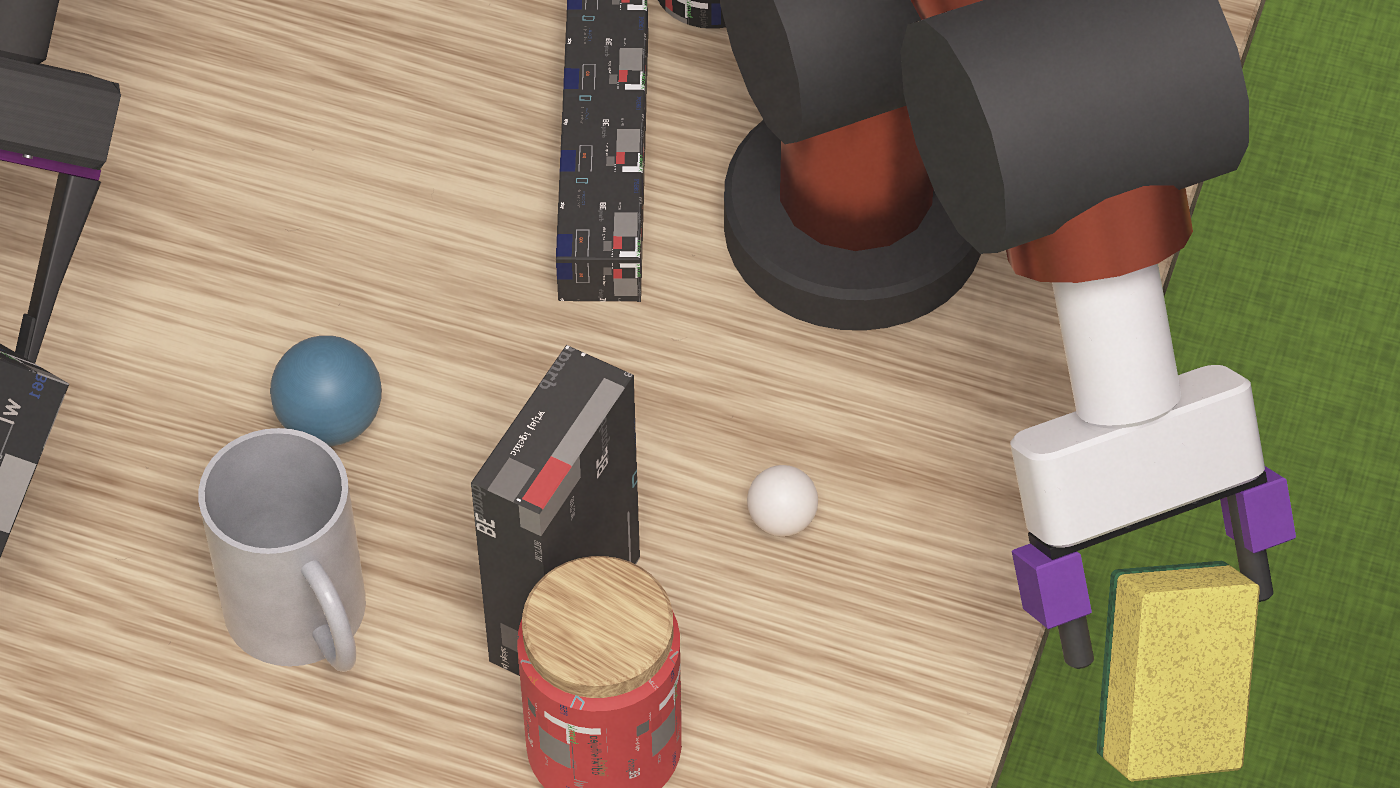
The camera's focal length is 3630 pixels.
Going straight from the ball seen at [326, 389] to the sponge seen at [1177, 670] covers 0.46 meters.
Between the spot at [1381, 10] and the spot at [285, 475], the one that lies farther from the camera is the spot at [1381, 10].
Measured point to point, the mug seen at [297, 581] and the jar seen at [600, 677] are 0.17 meters apart.
The distance between the camera and the jar seen at [600, 677] comes out to 1.65 meters.
The z-distance from the camera to the ball seen at [326, 389] is 1.82 meters.
The estimated depth of the mug seen at [297, 581] from the camera is 1.73 meters.
Measured in 3D, the distance from the spot at [1381, 10] to the spot at [530, 673] is 1.54 meters.
